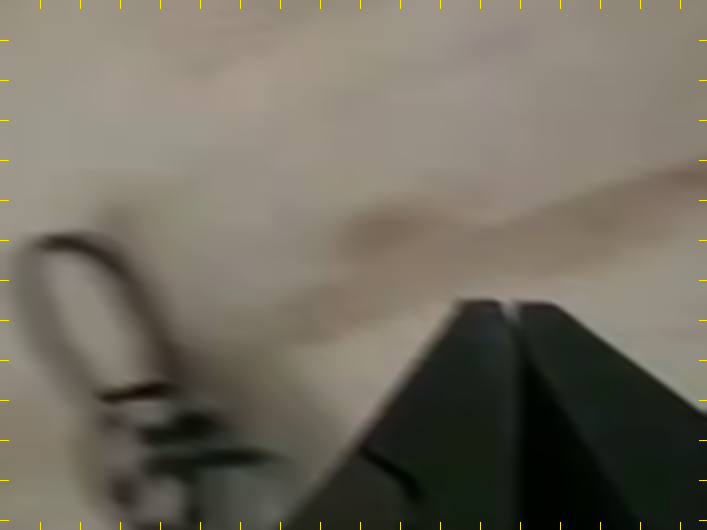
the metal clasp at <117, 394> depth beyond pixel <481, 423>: 0.199 m
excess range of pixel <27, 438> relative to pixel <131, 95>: 0.052 m
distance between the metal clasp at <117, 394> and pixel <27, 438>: 0.035 m
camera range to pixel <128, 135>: 0.252 m
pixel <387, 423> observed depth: 0.081 m
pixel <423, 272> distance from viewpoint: 0.238 m
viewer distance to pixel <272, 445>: 0.269 m
